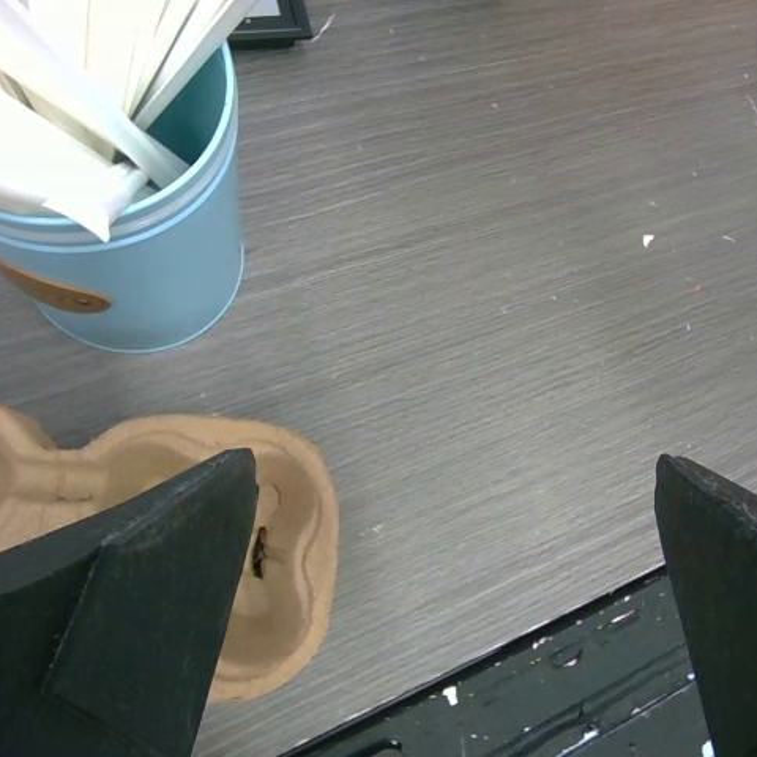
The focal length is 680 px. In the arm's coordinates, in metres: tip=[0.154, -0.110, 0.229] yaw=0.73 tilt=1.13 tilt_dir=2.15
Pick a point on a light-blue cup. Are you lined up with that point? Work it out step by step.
Light-blue cup: at (133, 290)
Going straight down, the gripper lands at: (334, 513)
Offset right in the image ≈ -0.091 m
Offset up in the image ≈ 0.078 m
Image right, in the arm's axes = (cos(yaw), sin(yaw)) = (cos(0.73), sin(0.73)) = (0.745, 0.667)
Image up, in the arm's axes = (-sin(yaw), cos(yaw)) = (-0.667, 0.745)
Move = offset right × image right + offset up × image up = -0.091 × (0.745, 0.667) + 0.078 × (-0.667, 0.745) = (-0.120, -0.003) m
New position = tip + move = (0.154, -0.110) + (-0.120, -0.003) = (0.034, -0.113) m
Length of the move = √((-0.120)² + (-0.003)²) = 0.120 m
Lined up (within 0.02 m)? 0.120 ≥ 0.02, so no
